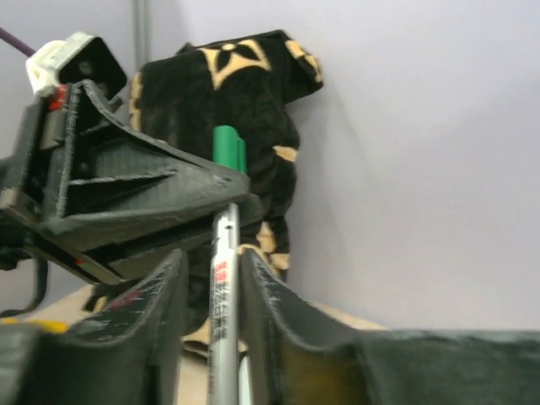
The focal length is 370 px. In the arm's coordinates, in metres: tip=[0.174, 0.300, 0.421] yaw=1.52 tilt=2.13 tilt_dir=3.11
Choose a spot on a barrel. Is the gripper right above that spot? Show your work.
Barrel: pixel (224, 278)
Spot straight below the gripper: (215, 255)
Offset right in the picture ≈ 0.004 m
Offset up in the picture ≈ -0.015 m
Picture right, in the arm's axes = (cos(yaw), sin(yaw)) = (cos(1.52), sin(1.52)) = (0.051, 0.999)
Picture up, in the arm's axes = (-sin(yaw), cos(yaw)) = (-0.999, 0.051)
Move = offset right × picture right + offset up × picture up = 0.004 × (0.051, 0.999) + (-0.015) × (-0.999, 0.051) = (0.015, 0.003) m
Target = tip + move = (0.174, 0.300) + (0.015, 0.003) = (0.189, 0.303) m
Distance to move = √(0.015² + 0.003²) = 0.015 m
Lined up (within 0.02 m)? 0.015 < 0.02, so yes
